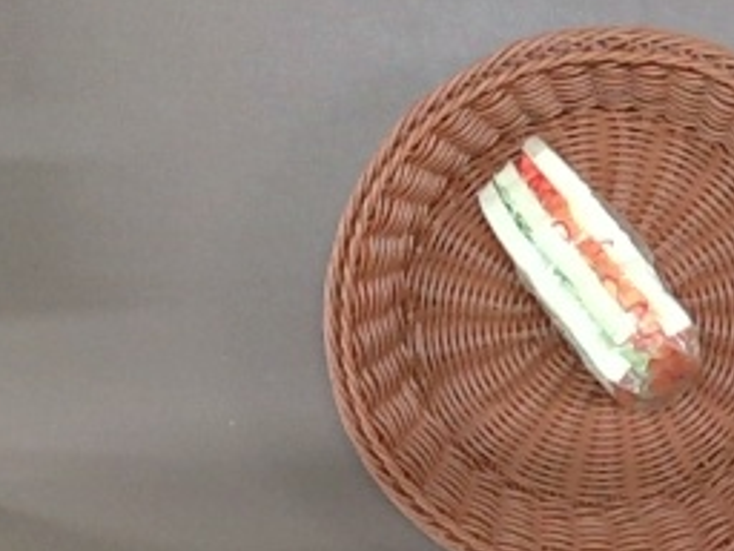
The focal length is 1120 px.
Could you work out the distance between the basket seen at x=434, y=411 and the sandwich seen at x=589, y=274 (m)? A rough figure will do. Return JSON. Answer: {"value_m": 0.14}
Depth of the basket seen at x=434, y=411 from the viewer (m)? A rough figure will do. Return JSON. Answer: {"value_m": 0.62}
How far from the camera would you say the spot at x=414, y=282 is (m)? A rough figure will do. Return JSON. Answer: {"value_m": 0.61}
